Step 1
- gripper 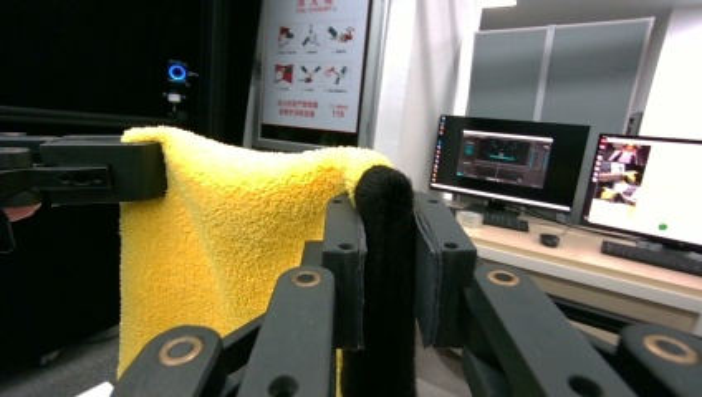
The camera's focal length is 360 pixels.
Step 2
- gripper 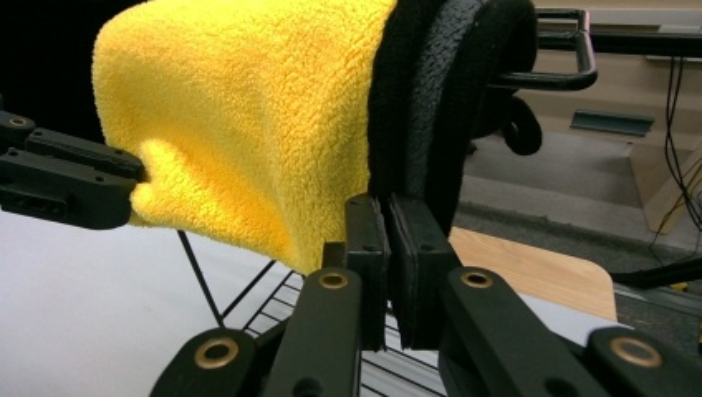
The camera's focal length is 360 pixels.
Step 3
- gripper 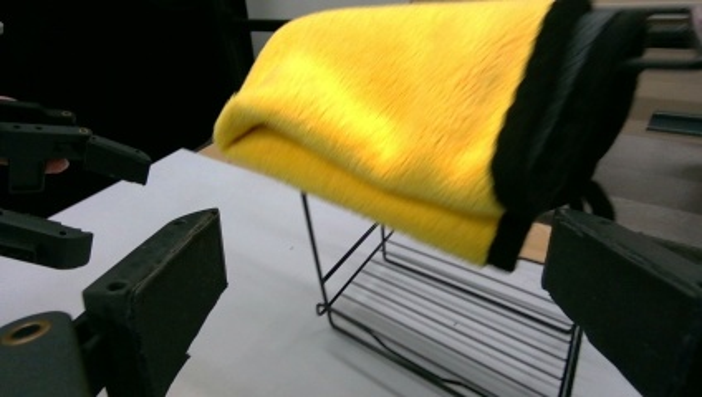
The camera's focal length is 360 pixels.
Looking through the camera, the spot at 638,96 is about 4 ft away.
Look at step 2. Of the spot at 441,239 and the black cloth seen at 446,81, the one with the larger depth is the black cloth seen at 446,81.
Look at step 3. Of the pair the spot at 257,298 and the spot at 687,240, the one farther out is the spot at 687,240.
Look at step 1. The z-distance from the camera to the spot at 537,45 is 5 ft.
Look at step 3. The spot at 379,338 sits 1 ft from the camera.
